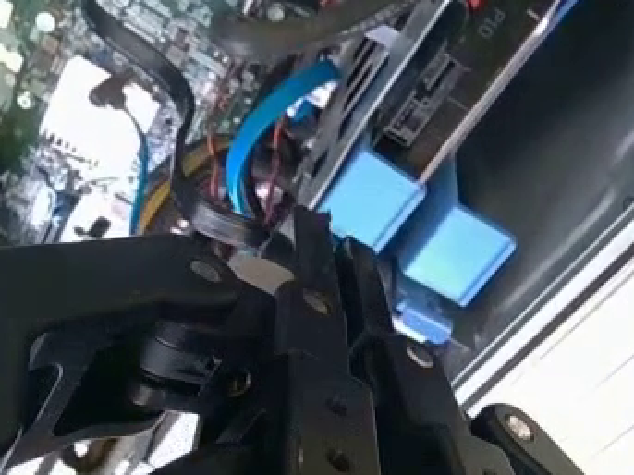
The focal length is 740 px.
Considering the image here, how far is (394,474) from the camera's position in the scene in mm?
106

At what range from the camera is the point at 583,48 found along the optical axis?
0.269 meters

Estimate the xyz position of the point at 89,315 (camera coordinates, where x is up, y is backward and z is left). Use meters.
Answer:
(-0.010, -0.090, 0.028)

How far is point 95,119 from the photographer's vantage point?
1.122 feet

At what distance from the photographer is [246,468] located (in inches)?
3.35

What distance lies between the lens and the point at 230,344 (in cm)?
10.8

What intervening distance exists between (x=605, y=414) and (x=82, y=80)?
340 mm

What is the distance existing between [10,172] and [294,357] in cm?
31.3

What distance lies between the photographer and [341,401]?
0.093 metres

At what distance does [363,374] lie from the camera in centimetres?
12.5

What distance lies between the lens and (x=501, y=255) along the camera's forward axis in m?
0.205

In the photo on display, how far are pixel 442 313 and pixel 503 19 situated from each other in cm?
8.5

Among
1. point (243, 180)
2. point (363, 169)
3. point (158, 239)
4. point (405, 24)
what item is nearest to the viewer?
point (158, 239)

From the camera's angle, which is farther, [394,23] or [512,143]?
[512,143]

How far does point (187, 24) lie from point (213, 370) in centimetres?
24.2

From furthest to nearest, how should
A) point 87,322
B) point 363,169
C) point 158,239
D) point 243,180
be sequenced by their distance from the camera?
point 243,180
point 363,169
point 158,239
point 87,322

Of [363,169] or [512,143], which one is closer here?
[363,169]

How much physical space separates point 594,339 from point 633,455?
0.097 metres

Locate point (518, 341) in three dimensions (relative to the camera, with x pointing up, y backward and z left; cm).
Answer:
(-3.0, -20.8, -5.7)

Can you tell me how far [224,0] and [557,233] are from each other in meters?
0.176

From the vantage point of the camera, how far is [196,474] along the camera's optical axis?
81mm

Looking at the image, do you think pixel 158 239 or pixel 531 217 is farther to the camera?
pixel 531 217

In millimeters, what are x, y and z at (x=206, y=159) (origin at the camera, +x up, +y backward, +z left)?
(30, -291, 44)
